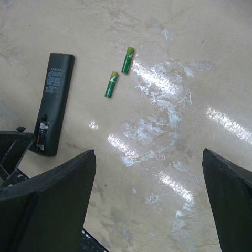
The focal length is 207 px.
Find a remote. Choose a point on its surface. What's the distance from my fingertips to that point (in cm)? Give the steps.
Where the fingertips would meet: at (148, 154), depth ≈ 14.9 cm
Remote: at (54, 99), depth ≈ 35.6 cm
Ahead = object depth - fingertip depth = 35.6 - 14.9 = 20.7 cm
Right of the fingertips ≈ -16.5 cm
Down from the fingertips ≈ -6.9 cm
Distance = √(ahead² + right² + down²) = √(20.7² + (-16.5)² + (-6.9)²) = 27.4 cm
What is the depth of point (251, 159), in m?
0.286
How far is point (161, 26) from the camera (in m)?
0.330
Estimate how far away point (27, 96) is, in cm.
39.3
